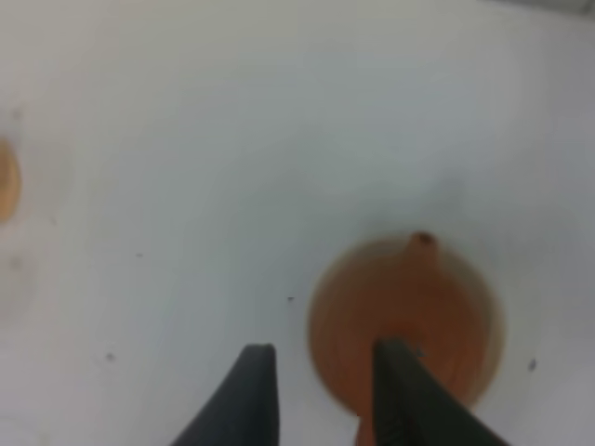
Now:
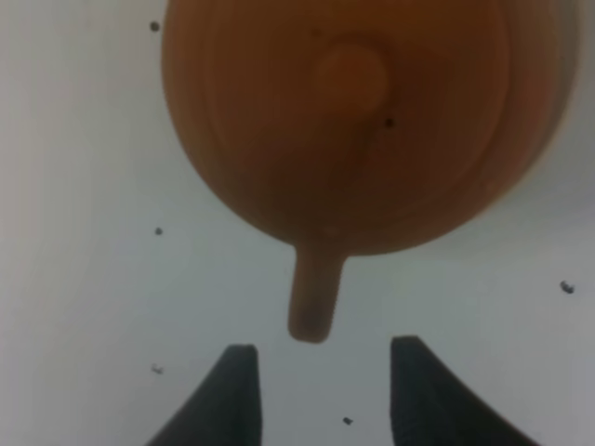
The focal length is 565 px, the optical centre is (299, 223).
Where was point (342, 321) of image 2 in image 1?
out of view
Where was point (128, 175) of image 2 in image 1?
hidden
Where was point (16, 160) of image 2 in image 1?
[178, 355]
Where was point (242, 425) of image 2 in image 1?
on the gripper
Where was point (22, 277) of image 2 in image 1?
[157, 429]
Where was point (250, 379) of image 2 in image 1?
on the gripper
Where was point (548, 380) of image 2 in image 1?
out of view
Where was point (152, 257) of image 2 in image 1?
hidden
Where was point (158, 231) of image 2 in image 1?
hidden
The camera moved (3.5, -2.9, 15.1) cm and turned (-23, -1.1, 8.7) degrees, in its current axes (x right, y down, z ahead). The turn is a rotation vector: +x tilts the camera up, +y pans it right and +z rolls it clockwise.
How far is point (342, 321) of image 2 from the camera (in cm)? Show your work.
Same point in image 1: out of view, so can't triangulate
Depth ≈ 19.4 cm
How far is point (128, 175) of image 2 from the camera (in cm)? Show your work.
Same point in image 1: hidden, so can't triangulate
Depth ≈ 19.3 cm
